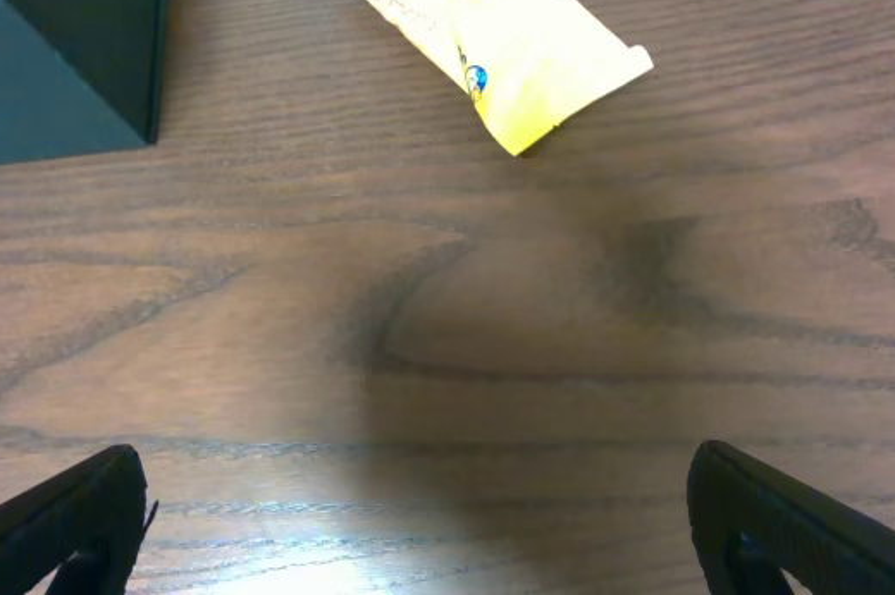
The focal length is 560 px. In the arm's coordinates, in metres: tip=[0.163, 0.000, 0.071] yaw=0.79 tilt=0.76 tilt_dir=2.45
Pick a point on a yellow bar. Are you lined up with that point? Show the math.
Yellow bar: at (491, 40)
Where the gripper would land if lowered vertically: (430, 482)
Offset right in the picture ≈ 0.023 m
Offset up in the picture ≈ 0.143 m
Picture right, in the arm's axes = (cos(yaw), sin(yaw)) = (cos(0.79), sin(0.79)) = (0.704, 0.710)
Picture up, in the arm's axes = (-sin(yaw), cos(yaw)) = (-0.710, 0.704)
Move = offset right × picture right + offset up × picture up = 0.023 × (0.704, 0.710) + 0.143 × (-0.710, 0.704) = (-0.085, 0.117) m
New position = tip + move = (0.163, 0.000) + (-0.085, 0.117) = (0.078, 0.117) m
Length of the move = √((-0.085)² + 0.117²) = 0.145 m
Lined up (within 0.02 m)? 0.145 ≥ 0.02, so no
